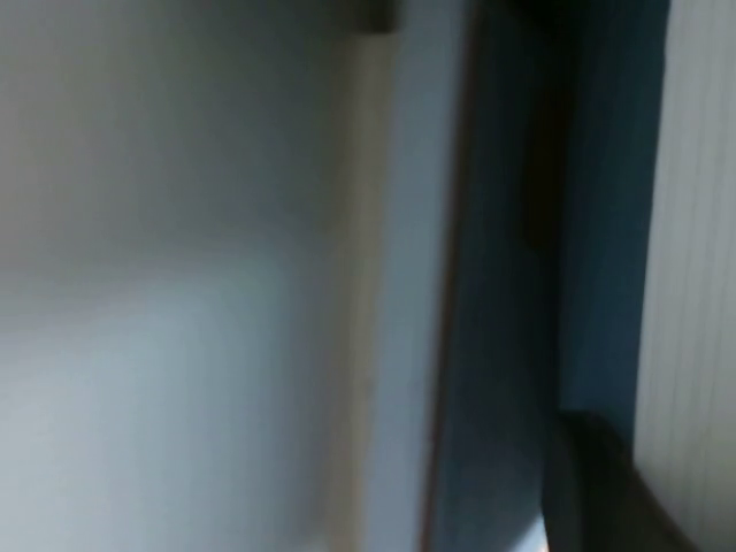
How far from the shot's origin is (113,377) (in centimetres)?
14.3

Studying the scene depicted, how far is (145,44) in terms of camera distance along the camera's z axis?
144 millimetres

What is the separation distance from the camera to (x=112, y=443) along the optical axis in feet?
0.47

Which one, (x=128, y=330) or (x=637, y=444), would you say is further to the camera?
(x=128, y=330)

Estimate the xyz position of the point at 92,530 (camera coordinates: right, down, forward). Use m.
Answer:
(-0.054, 0.049, 0.141)

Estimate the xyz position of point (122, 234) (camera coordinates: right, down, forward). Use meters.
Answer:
(-0.049, -0.011, 0.143)

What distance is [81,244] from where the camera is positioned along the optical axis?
0.14 metres

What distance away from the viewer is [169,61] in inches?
5.91

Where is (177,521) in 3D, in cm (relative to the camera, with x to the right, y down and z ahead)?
(-4.3, 5.4, 16.1)

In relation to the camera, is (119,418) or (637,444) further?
(119,418)

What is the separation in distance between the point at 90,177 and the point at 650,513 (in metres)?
0.11

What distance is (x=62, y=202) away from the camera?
131 mm

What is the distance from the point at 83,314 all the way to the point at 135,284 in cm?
1.4

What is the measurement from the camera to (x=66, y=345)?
0.13 meters

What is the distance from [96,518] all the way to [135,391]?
0.03m

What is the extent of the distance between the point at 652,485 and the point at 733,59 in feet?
0.18

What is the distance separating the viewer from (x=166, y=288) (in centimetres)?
15.3

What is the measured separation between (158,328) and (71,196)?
1.36 inches

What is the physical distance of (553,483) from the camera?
0.11m

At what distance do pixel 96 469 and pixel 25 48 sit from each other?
81 mm

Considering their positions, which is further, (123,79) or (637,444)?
(123,79)
